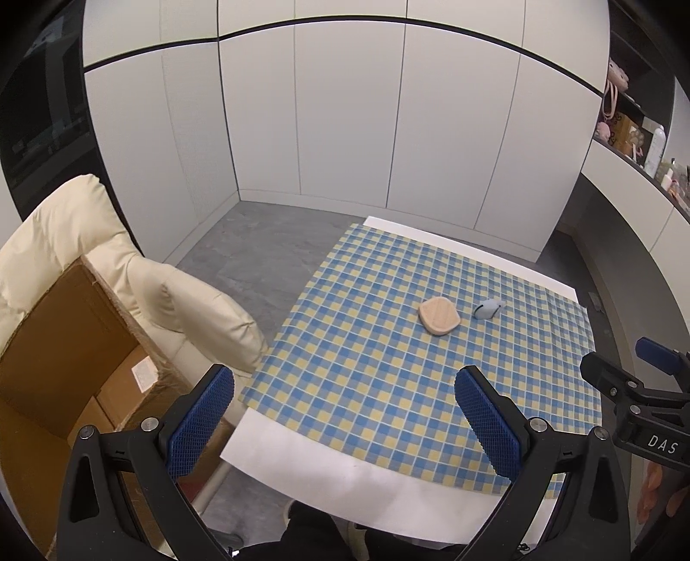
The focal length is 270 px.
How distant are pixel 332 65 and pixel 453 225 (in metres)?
0.973

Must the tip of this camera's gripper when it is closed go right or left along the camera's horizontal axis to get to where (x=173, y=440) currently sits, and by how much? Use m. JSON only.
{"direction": "left", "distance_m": 0.050}

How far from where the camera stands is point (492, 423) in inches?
2.81

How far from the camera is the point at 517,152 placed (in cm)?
84.9

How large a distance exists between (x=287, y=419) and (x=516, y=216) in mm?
1327

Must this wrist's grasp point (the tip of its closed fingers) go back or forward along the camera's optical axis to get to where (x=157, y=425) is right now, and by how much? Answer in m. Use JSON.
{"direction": "back", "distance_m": 0.070}

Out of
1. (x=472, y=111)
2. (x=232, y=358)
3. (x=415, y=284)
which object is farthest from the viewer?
(x=472, y=111)

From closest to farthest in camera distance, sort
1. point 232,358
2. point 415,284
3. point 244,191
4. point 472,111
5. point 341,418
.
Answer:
point 341,418 < point 232,358 < point 415,284 < point 472,111 < point 244,191

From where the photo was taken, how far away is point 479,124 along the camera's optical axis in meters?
0.833

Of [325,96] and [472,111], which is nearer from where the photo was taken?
[472,111]

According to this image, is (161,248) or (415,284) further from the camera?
(161,248)

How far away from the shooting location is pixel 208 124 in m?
1.006

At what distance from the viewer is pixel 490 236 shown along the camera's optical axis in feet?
3.972

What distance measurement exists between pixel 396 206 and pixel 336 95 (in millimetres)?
627

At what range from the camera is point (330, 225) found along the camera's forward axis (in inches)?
52.43

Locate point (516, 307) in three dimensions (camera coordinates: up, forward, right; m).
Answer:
(-0.029, 0.421, 0.326)

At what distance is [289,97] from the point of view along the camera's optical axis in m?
0.969

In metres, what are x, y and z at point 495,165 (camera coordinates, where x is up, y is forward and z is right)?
(0.561, 0.939, 0.681)

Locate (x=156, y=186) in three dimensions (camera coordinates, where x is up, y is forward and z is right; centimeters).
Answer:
(45.1, 86.3, -79.9)

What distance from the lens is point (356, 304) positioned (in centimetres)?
41.6

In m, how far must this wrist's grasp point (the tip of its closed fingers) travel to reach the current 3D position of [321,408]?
0.210

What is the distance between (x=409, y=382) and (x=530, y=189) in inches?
45.89

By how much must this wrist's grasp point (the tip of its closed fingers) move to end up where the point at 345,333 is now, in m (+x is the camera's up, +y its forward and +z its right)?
(-0.026, 0.251, 0.004)

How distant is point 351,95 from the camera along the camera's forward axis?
907 mm

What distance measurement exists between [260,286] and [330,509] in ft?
3.073

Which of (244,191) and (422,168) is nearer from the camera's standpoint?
(422,168)

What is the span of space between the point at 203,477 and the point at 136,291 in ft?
1.135
